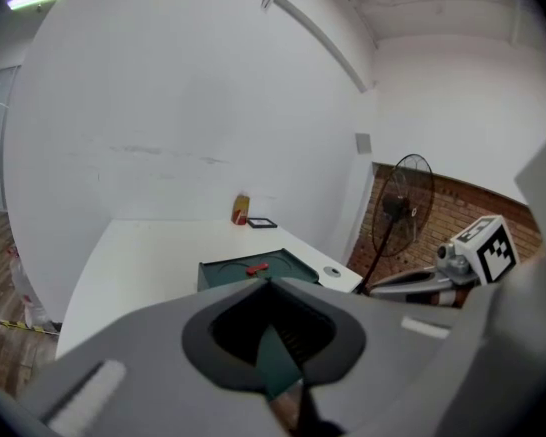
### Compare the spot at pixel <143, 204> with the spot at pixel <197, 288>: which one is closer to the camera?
the spot at pixel <197, 288>

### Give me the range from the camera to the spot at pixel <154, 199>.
50.1 centimeters

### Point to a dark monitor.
dark monitor not visible

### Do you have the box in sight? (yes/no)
yes

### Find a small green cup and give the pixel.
small green cup not visible

